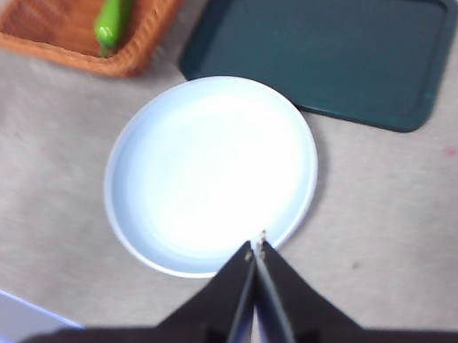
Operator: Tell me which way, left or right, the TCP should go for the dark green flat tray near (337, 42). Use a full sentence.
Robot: Measured against the claw, the dark green flat tray near (337, 42) lies right.
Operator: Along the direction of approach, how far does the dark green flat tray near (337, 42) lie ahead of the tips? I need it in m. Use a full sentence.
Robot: In the gripper's forward direction, the gap from the tips to the dark green flat tray near (337, 42) measures 0.318 m.
